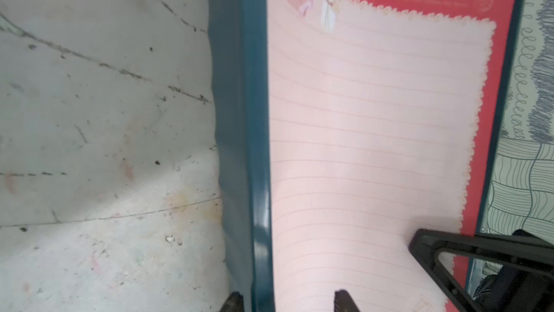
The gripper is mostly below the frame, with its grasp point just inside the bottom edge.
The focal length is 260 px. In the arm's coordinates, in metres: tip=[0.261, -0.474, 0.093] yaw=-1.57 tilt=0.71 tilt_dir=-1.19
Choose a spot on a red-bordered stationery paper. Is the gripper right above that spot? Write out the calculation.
Red-bordered stationery paper: at (388, 28)
Where the gripper would land: (211, 230)
Offset right in the image ≈ 0.084 m
Offset up in the image ≈ 0.104 m
Image right, in the arm's axes = (cos(yaw), sin(yaw)) = (cos(-1.57), sin(-1.57)) = (0.001, -1.000)
Image up, in the arm's axes = (-sin(yaw), cos(yaw)) = (1.000, 0.001)
Move = offset right × image right + offset up × image up = 0.084 × (0.001, -1.000) + 0.104 × (1.000, 0.001) = (0.104, -0.084) m
New position = tip + move = (0.261, -0.474) + (0.104, -0.084) = (0.365, -0.558) m
Distance to move = √(0.104² + (-0.084)²) = 0.134 m
Lined up (within 0.02 m)? 0.134 ≥ 0.02, so no
